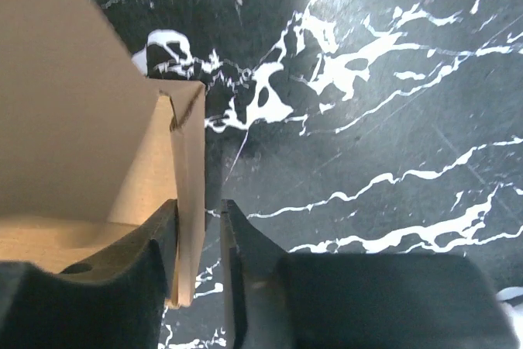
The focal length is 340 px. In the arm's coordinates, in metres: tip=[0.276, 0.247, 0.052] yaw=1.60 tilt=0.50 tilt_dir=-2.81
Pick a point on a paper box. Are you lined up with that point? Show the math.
Paper box: pixel (37, 157)
Going straight down, the gripper lands at: (210, 173)
Offset right in the picture: about -0.098 m
Offset up in the picture: about 0.006 m
Picture right, in the arm's axes = (cos(yaw), sin(yaw)) = (cos(1.60), sin(1.60)) = (-0.029, 1.000)
Picture up, in the arm's axes = (-sin(yaw), cos(yaw)) = (-1.000, -0.029)
Move = offset right * picture right + offset up * picture up = -0.098 * (-0.029, 1.000) + 0.006 * (-1.000, -0.029) = (-0.003, -0.098) m
New position = tip + move = (0.276, 0.247) + (-0.003, -0.098) = (0.273, 0.149) m
Length of the move = sqrt((-0.003)^2 + (-0.098)^2) = 0.098 m
Lined up (within 0.02 m)? 0.098 >= 0.02, so no
